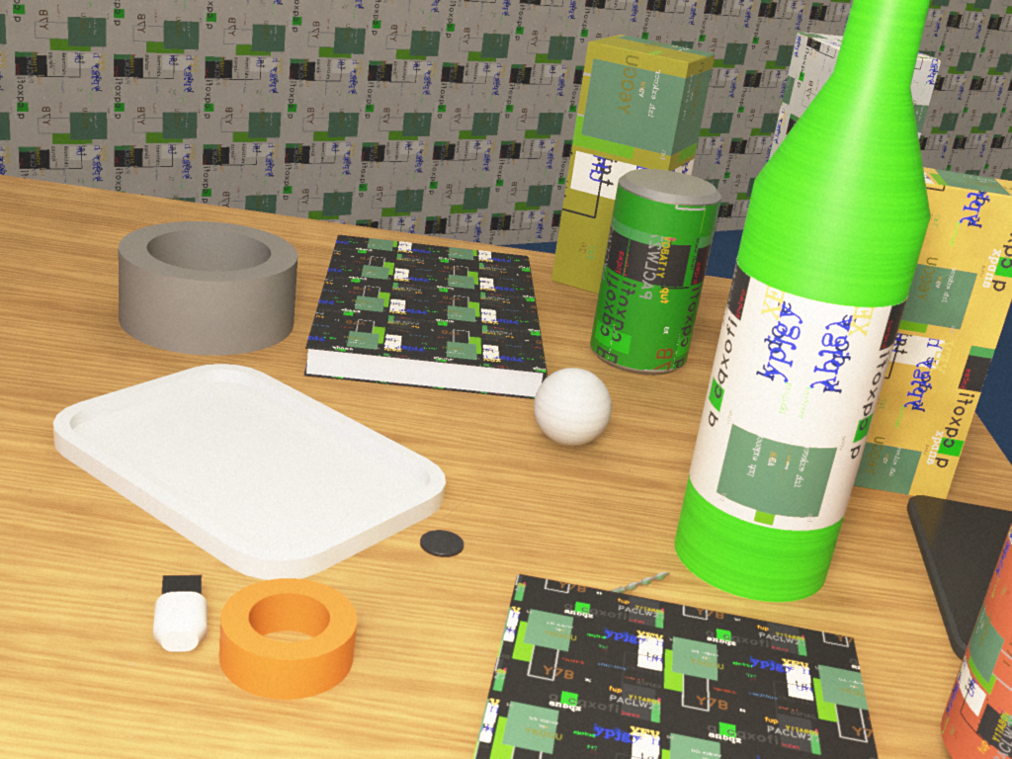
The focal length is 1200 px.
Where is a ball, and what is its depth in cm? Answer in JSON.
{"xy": [572, 406], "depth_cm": 65.7}
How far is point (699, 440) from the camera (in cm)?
57.1
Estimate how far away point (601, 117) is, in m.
0.867
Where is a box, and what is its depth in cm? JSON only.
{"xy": [624, 134], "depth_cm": 86.4}
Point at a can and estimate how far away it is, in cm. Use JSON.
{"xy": [653, 270], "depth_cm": 75.4}
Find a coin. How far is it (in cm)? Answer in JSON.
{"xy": [442, 544], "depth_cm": 57.0}
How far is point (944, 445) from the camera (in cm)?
66.6
